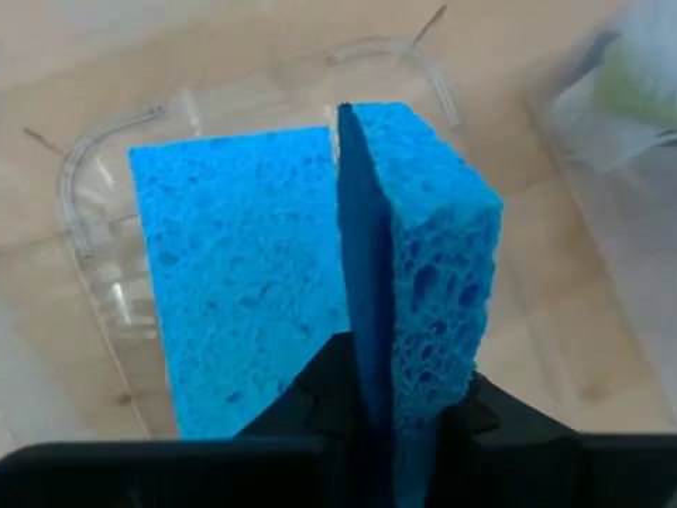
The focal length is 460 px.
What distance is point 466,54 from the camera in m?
0.180

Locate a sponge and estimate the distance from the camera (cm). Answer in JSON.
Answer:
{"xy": [415, 268], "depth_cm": 5.8}

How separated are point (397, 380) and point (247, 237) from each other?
0.085m

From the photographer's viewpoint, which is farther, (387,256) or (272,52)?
(272,52)

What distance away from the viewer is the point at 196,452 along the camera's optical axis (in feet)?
0.115

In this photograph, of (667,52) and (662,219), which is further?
(662,219)

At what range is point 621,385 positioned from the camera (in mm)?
189

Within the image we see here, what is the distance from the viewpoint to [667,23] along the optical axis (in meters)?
0.122

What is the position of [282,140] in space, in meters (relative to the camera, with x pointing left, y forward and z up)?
(0.018, 0.143, 0.035)

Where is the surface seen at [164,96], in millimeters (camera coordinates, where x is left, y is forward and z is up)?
(60, 155, 54)

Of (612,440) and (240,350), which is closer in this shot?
(612,440)

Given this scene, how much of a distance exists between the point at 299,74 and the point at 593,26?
12.8 cm

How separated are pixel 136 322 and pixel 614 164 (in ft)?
0.579

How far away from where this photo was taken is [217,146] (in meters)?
0.139

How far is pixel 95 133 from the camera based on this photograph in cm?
14.9

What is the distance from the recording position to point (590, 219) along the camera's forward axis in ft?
0.619

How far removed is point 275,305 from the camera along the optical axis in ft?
0.454

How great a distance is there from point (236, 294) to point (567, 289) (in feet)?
0.435
